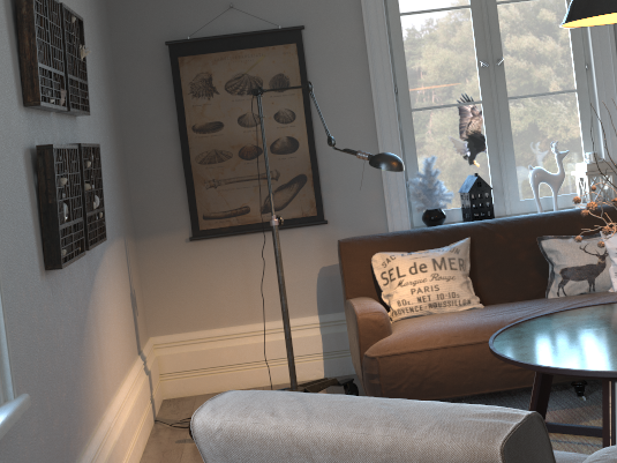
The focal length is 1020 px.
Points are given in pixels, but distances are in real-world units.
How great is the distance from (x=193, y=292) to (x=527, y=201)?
6.59ft

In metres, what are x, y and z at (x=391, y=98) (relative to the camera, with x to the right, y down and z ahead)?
(0.48, -0.76, 5.83)

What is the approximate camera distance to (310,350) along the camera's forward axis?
19.3ft

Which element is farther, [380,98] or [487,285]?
[380,98]

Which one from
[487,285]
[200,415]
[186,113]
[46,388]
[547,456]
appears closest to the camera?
[547,456]

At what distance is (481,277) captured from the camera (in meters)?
5.28

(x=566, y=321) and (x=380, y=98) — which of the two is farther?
(x=380, y=98)

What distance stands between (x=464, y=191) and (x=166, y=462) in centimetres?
229

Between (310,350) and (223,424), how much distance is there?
3.66 meters

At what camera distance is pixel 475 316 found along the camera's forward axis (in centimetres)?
482

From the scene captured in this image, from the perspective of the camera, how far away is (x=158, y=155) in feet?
19.0

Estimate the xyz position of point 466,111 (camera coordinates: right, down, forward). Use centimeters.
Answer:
(92, -70, 592)

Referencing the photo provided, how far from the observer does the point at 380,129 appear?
19.1 feet

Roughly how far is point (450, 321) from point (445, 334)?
14 centimetres

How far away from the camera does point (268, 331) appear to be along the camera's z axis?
232 inches

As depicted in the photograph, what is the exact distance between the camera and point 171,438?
5047 mm

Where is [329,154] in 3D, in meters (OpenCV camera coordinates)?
(0.12, -0.44, 5.85)

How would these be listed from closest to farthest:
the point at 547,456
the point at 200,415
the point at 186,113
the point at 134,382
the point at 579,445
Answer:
the point at 547,456
the point at 200,415
the point at 579,445
the point at 134,382
the point at 186,113

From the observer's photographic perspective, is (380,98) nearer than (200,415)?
No

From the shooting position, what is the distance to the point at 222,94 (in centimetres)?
575

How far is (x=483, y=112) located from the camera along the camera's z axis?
233 inches

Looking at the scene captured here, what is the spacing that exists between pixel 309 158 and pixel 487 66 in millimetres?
1159

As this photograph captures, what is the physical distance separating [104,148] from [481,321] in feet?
6.54
